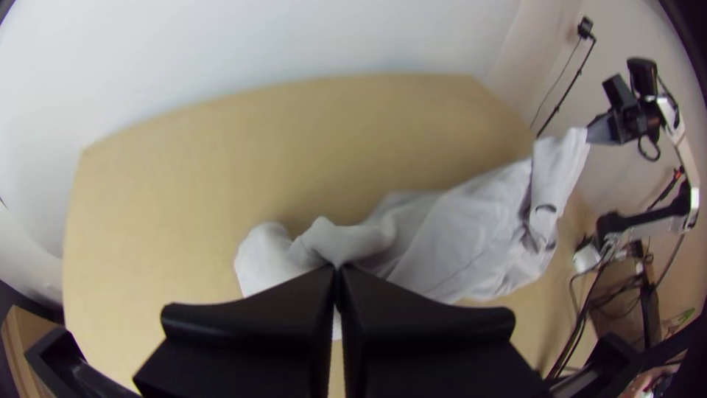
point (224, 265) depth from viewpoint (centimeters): 28.0
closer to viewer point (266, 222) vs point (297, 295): point (297, 295)
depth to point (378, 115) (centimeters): 49.8
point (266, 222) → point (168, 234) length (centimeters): 14.1
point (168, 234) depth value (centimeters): 28.6
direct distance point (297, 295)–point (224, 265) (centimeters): 25.5
